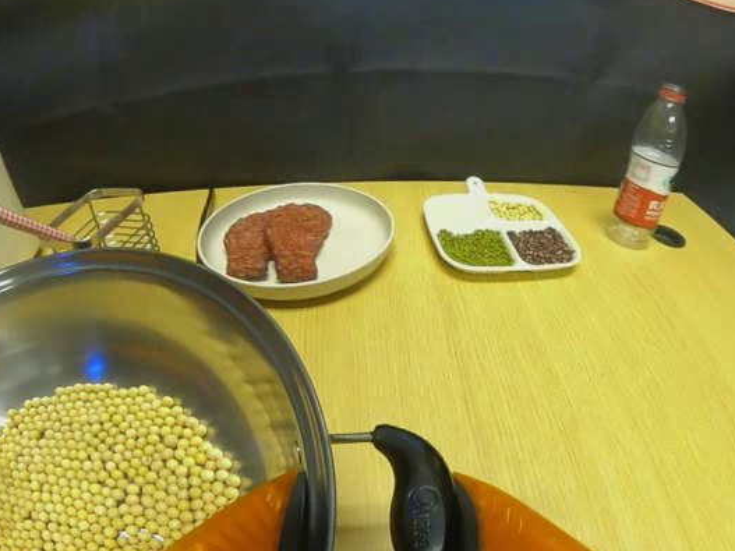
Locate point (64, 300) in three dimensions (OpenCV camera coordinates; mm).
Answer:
(-174, 14, 214)

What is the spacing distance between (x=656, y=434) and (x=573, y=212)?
1.248 ft

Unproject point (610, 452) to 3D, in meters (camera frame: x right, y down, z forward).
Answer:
(0.178, 0.145, 0.269)

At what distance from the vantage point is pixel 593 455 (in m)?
0.269

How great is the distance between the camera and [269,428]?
17.8 cm

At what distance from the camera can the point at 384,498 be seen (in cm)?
25.0

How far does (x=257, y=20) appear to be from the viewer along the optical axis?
47.4 cm

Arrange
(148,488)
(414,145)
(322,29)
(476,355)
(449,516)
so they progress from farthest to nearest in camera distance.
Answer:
(414,145), (322,29), (476,355), (148,488), (449,516)

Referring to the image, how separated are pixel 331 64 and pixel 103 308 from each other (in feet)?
1.512

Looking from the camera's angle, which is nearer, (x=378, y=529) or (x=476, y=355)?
(x=378, y=529)

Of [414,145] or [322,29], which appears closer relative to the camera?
[322,29]

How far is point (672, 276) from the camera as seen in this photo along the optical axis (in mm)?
445

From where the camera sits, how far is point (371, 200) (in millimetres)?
518

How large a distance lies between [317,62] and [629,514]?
626mm

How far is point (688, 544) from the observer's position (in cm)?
19.2

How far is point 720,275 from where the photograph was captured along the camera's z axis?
0.445 m

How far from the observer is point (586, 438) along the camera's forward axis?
11.07 inches

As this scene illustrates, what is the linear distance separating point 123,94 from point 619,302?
0.694 meters

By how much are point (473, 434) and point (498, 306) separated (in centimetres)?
15.8

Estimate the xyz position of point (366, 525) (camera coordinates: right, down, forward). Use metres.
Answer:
(-0.001, 0.173, 0.235)

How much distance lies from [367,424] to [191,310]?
16.7 centimetres

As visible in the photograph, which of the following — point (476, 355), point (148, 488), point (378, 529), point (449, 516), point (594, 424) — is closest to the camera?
point (449, 516)

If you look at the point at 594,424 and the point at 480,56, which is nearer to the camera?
the point at 594,424
